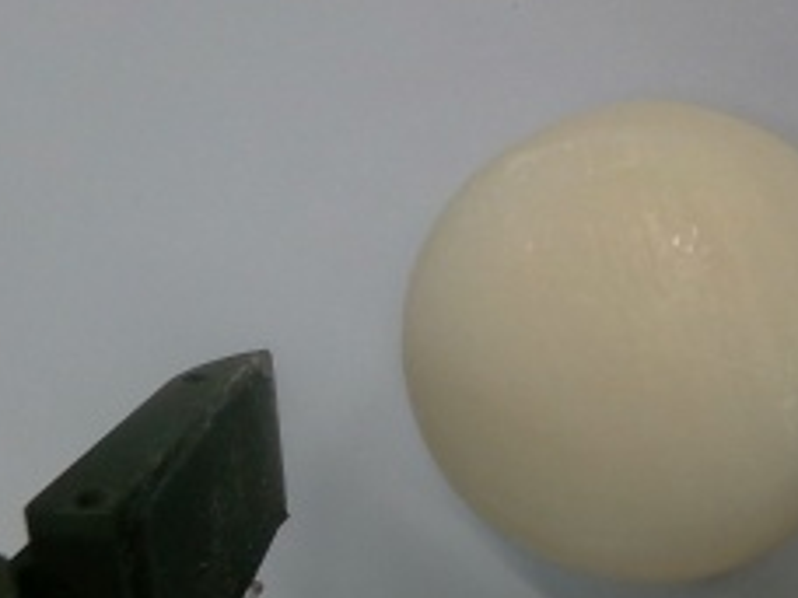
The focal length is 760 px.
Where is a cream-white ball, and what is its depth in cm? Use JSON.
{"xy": [649, 323], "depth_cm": 9.3}
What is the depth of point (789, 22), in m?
0.13
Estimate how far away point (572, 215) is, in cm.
9.8
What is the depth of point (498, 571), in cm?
12.9
